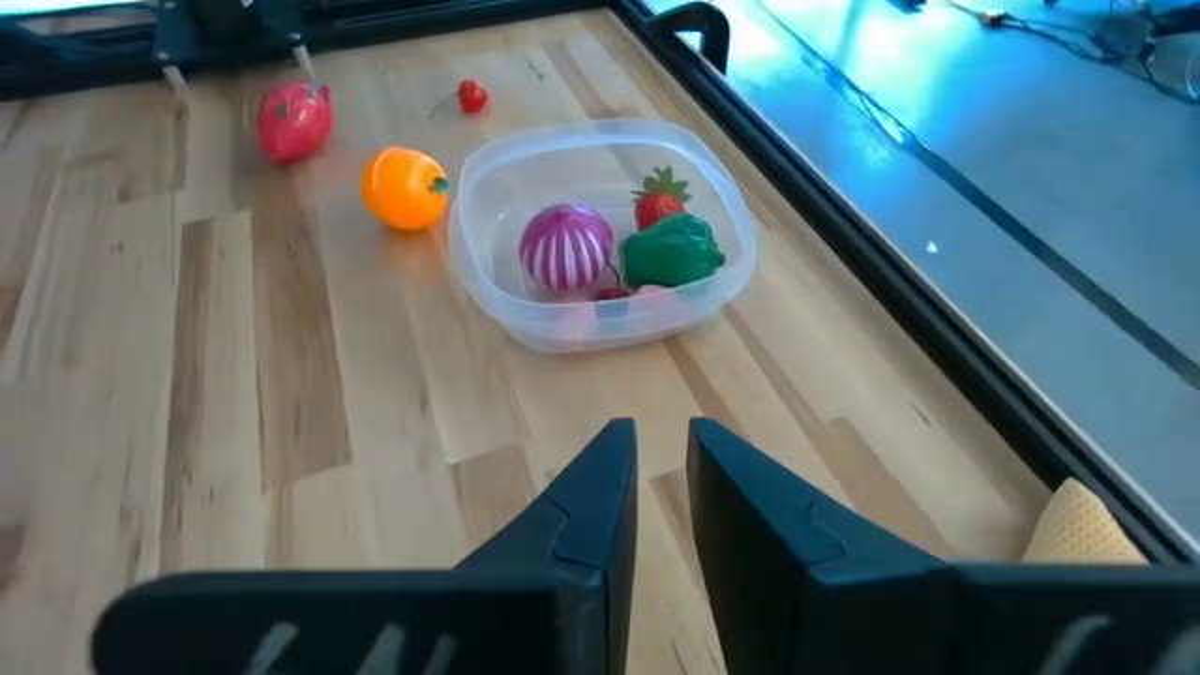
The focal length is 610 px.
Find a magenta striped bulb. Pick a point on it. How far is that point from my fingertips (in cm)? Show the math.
Where the fingertips would meet: pixel (674, 447), depth ≈ 10.9 cm
Magenta striped bulb: pixel (565, 250), depth ≈ 34.9 cm
Forward = object depth - fingertip depth = 34.9 - 10.9 = 24.0 cm
Right of the fingertips ≈ -3.9 cm
Down from the fingertips ≈ -7.1 cm
Total distance = √(forward² + right² + down²) = √(24.0² + (-3.9)² + (-7.1)²) = 25.3 cm
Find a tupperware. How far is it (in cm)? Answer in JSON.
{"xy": [576, 162], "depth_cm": 43.3}
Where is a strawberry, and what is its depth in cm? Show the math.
Pixel: (664, 195)
Edge pixels: (636, 204), (685, 182)
Size in pixels = √((685 - 636)² + (204 - 182)²) = 54 px
Actual size ≈ 3.5 cm
Distance = focal length · actual size / size in pixels = 610 · 3.5 / 54 = 39.5 cm
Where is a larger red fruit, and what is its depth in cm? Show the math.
Pixel: (293, 109)
Edge pixels: (294, 83), (294, 160)
Size in pixels = 160 - 83 = 77 px
Actual size ≈ 5.6 cm
Distance = focal length · actual size / size in pixels = 610 · 5.6 / 77 = 44.4 cm
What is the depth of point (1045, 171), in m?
2.004
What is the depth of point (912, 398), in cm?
33.4
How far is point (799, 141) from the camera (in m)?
2.094
